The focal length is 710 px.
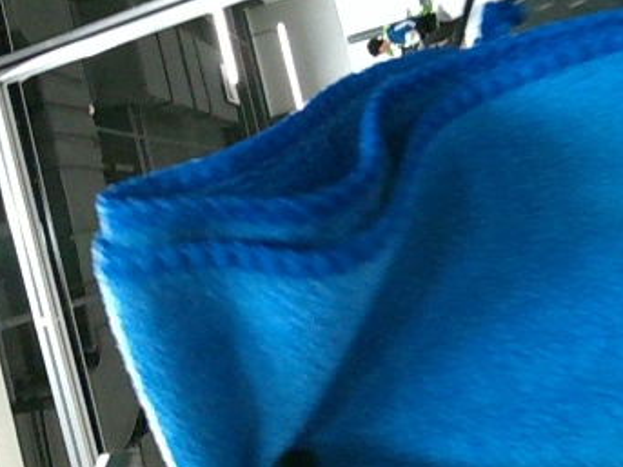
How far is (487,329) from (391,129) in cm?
4.4

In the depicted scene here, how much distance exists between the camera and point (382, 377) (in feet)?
0.463

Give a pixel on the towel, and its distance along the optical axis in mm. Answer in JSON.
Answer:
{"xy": [520, 338], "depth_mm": 141}

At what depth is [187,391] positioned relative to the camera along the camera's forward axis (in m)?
0.126

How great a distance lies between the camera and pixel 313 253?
12.6cm

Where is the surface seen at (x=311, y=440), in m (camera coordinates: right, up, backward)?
(0.000, -0.041, -0.139)

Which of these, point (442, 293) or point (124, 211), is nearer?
point (124, 211)

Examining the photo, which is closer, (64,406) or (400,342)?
(400,342)

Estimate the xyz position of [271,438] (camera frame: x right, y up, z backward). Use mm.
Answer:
(-8, -40, -136)

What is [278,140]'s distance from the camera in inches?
5.45

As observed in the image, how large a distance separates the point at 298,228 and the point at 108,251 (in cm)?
3.4

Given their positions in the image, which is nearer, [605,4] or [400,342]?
[400,342]

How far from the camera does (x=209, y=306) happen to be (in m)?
0.125

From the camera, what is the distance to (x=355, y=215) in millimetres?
128

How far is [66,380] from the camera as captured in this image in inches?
49.74

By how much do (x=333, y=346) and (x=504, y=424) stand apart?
0.037 meters

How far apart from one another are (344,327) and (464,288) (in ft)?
0.088

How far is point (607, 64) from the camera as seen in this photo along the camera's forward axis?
5.38 inches
